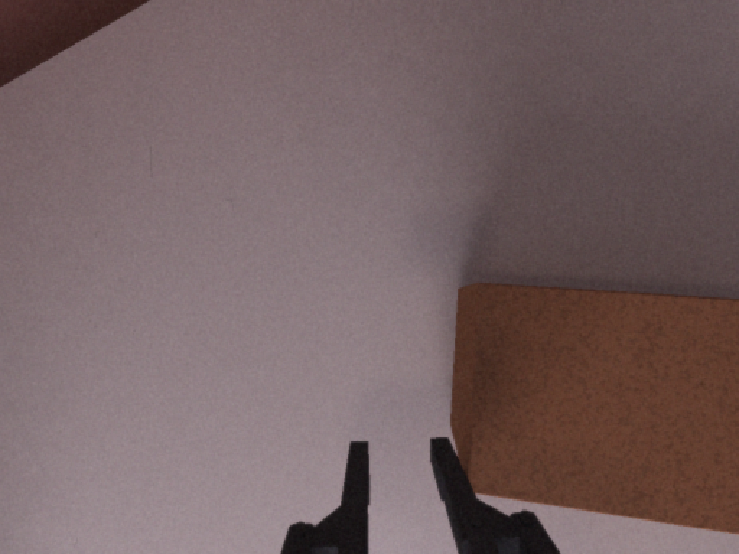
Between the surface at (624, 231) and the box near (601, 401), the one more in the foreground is the box near (601, 401).
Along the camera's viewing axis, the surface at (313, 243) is 221 millimeters out.
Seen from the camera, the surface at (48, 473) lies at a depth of 239 millimeters.
